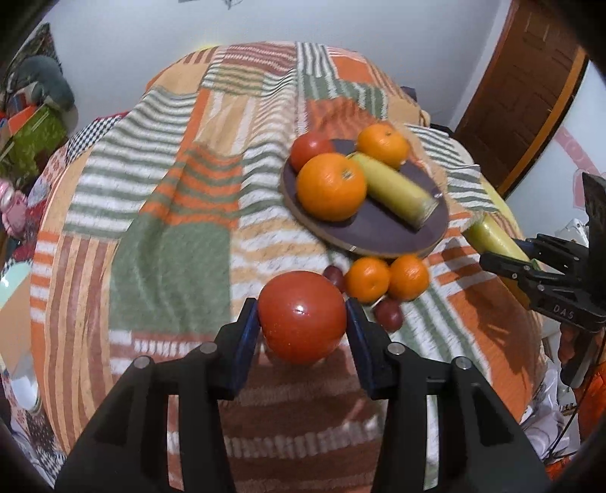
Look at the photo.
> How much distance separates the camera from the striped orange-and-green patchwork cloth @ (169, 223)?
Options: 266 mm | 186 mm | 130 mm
186 mm
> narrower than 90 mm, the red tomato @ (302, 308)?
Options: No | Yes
Yes
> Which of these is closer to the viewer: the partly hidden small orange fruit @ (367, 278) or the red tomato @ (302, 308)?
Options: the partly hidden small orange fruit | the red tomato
the red tomato
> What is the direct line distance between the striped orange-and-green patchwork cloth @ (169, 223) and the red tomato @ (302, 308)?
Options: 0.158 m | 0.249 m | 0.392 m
0.158 m
